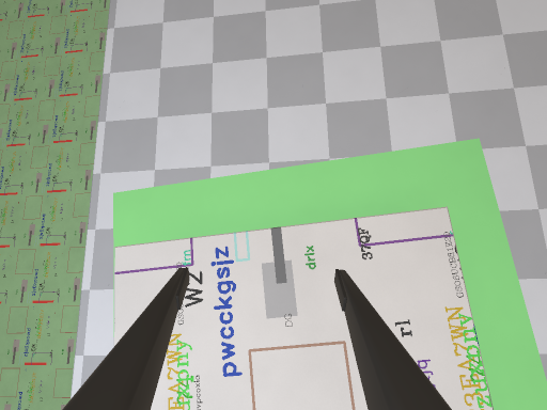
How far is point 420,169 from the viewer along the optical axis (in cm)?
27.5

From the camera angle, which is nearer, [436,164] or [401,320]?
[401,320]

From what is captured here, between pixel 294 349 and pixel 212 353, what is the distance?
0.05 meters

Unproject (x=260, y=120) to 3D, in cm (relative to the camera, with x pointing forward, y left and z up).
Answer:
(30.2, 1.2, 7.4)

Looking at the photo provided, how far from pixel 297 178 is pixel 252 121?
0.07 metres

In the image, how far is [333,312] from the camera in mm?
198

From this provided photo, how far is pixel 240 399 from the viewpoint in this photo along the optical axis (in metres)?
0.19

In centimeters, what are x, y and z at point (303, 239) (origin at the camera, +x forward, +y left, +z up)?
(21.0, -1.9, -2.1)

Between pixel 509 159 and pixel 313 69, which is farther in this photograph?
pixel 313 69

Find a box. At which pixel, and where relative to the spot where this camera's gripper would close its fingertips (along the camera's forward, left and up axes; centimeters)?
(292, 316), offset (5.5, -1.6, -3.6)

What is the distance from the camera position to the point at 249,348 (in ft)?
0.65

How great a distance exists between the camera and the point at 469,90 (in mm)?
286

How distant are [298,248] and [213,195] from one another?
111mm

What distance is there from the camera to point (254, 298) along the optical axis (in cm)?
20.5

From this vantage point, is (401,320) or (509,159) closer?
(401,320)

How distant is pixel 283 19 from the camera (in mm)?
323

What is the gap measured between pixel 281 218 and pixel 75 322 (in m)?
0.91

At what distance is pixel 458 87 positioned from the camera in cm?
28.8
